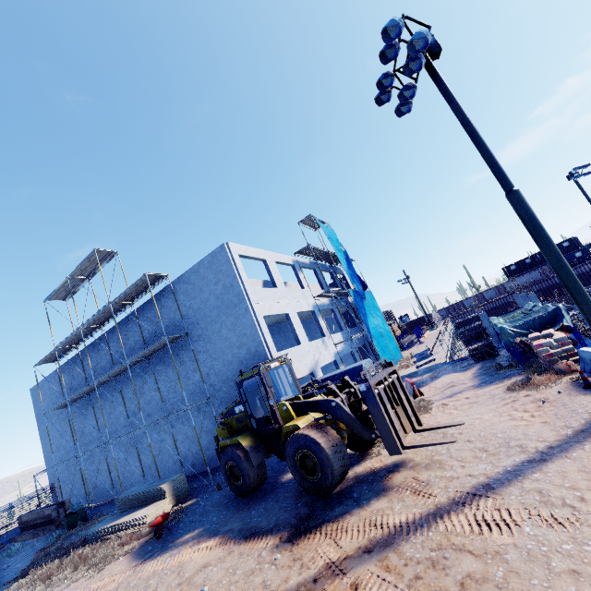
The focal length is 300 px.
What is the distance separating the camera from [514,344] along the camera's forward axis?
41.2 feet

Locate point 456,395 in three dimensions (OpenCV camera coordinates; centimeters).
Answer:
(691, 430, 1267)

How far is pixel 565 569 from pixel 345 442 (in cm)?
641

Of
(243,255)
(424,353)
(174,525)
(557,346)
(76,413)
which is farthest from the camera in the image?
(76,413)

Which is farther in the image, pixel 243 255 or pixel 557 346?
pixel 243 255

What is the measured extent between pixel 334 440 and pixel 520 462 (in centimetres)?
446

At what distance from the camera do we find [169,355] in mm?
19375

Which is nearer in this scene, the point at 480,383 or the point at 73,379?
the point at 480,383

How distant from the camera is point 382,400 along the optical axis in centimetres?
828

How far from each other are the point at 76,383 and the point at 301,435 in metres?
24.9

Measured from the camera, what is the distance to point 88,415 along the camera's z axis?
24.1 meters

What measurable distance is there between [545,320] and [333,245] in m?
18.2

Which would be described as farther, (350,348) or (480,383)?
(350,348)

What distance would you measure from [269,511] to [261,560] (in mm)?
2475

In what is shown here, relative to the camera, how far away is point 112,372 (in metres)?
19.4

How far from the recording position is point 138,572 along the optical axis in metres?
8.81

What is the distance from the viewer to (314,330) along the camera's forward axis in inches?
1199

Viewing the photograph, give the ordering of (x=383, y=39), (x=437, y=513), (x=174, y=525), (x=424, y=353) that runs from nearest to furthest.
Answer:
(x=437, y=513) → (x=383, y=39) → (x=174, y=525) → (x=424, y=353)

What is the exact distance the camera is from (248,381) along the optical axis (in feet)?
41.5

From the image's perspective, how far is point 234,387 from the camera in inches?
661

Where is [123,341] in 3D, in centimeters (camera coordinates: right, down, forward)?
(-1270, 337, 2180)

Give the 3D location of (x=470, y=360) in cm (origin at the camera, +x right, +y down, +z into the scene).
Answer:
(1045, 389, 1764)

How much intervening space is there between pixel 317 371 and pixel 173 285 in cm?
1083
